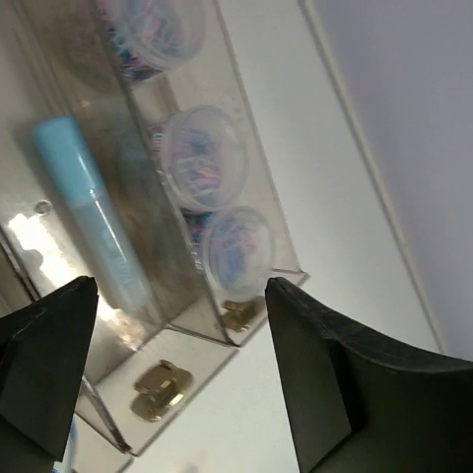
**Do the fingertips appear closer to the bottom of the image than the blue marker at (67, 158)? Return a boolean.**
True.

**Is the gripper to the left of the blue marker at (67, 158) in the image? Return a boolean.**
False

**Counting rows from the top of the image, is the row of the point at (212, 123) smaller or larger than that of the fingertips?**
Smaller.

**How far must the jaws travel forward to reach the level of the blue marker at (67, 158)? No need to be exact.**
8 cm.

